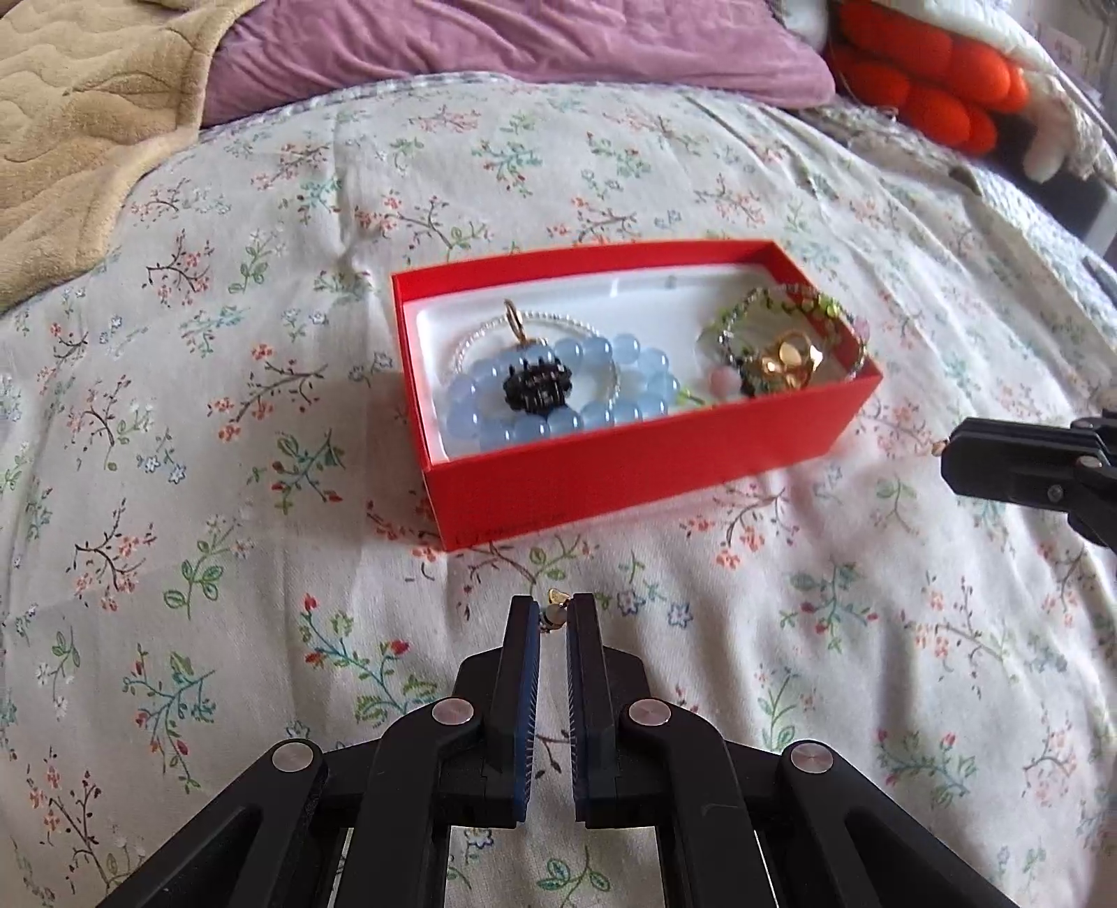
For a 5 centimetres opening, is the black beaded charm at (x=537, y=389) narrow enough?
Answer: yes
How far away from the viewer does the floral bedspread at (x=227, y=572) sit? Answer in centimeters. No need to be exact.
Answer: approximately 16 centimetres
In this picture, how far from the camera is the black beaded charm at (x=537, y=389)? Answer in centimeters. No need to be exact.
Answer: approximately 17 centimetres
How far is the red box from where the picture was taken? Answer in centimeters. No need to be exact.
Answer: approximately 16 centimetres
